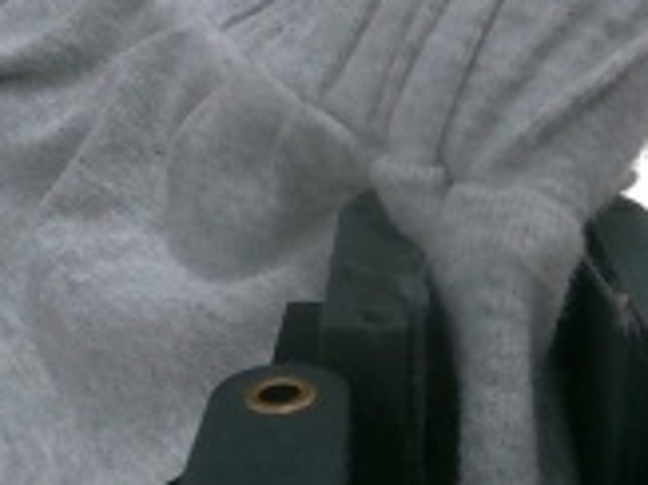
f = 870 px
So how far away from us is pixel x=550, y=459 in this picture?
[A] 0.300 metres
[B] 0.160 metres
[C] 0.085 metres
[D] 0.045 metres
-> C
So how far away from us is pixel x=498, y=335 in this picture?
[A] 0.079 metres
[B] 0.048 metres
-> A
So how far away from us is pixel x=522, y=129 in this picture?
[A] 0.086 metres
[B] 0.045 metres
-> A
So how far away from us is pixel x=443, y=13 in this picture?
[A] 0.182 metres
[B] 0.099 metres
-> B
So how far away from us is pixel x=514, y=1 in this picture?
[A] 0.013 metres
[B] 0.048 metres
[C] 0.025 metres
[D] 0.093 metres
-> D
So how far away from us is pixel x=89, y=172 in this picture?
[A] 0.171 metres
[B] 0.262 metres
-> A
